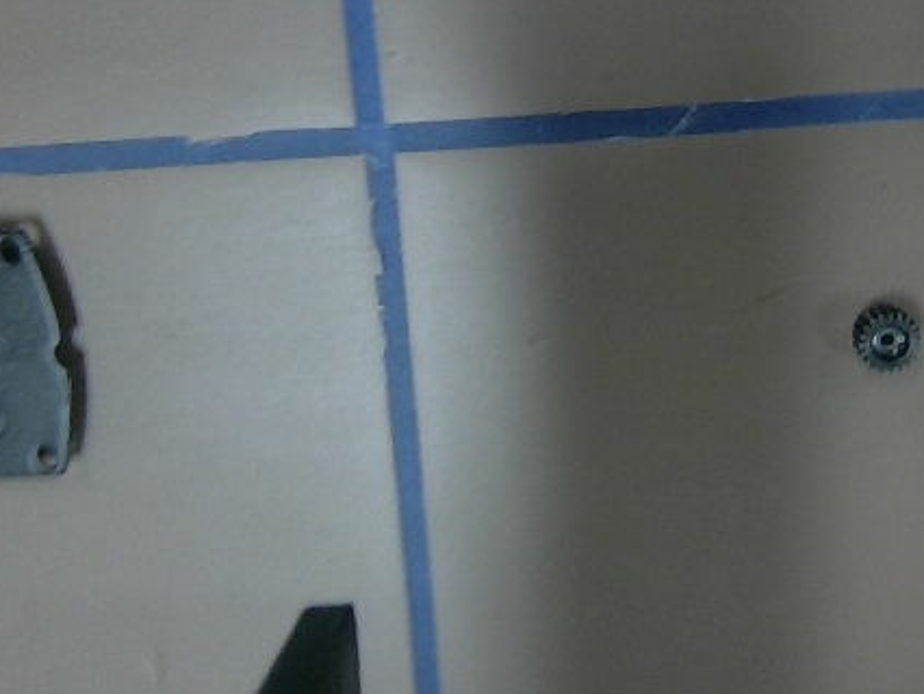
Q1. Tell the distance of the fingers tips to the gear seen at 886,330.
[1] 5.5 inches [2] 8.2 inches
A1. 2

